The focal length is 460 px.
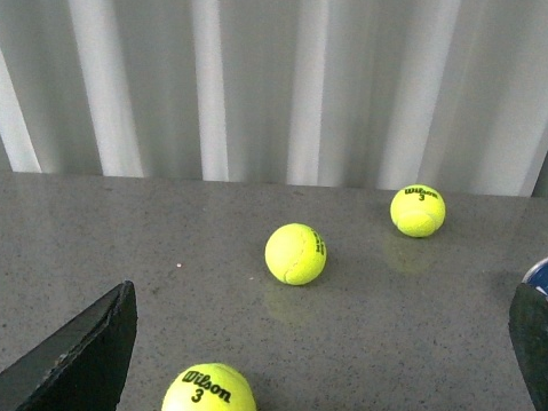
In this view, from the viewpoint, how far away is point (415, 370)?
1.373 ft

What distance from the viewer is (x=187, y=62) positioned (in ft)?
2.069

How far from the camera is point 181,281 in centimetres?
50.7

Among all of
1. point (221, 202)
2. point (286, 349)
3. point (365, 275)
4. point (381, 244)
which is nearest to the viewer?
point (286, 349)

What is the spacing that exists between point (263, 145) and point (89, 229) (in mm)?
279

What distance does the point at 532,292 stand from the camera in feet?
0.309

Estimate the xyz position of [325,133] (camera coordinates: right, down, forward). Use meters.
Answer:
(0.075, -0.104, 0.662)

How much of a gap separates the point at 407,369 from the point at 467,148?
1.316 feet

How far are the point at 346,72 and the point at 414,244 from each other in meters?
0.248

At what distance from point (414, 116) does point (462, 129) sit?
8.4 centimetres

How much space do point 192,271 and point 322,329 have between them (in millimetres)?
162

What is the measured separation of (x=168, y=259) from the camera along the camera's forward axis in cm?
53.7

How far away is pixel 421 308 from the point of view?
1.606 feet

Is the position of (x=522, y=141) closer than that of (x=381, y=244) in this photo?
No

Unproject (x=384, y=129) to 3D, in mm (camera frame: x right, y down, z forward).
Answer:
(165, -112, 678)

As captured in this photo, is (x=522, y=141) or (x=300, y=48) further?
(x=522, y=141)

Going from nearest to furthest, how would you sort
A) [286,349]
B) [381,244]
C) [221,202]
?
[286,349], [381,244], [221,202]

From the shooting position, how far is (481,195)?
0.723 m

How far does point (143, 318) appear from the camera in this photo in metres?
0.455

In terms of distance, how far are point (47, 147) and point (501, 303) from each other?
2.154 ft

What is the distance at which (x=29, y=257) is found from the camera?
1.736ft

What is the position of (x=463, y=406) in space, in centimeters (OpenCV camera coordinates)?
(16.2, 17.2, 38.7)
